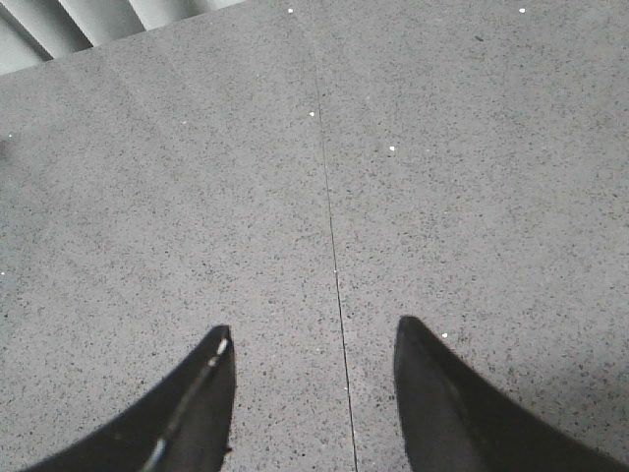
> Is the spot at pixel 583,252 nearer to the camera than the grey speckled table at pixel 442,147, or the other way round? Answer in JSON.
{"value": "spot at pixel 583,252"}
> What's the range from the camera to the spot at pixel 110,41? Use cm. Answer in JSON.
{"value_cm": 69.6}
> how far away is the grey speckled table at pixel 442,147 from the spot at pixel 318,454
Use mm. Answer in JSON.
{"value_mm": 268}
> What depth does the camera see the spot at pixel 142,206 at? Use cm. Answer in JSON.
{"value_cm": 49.2}
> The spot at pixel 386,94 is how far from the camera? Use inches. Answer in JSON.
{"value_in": 18.9}
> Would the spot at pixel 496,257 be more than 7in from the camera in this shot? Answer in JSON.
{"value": true}
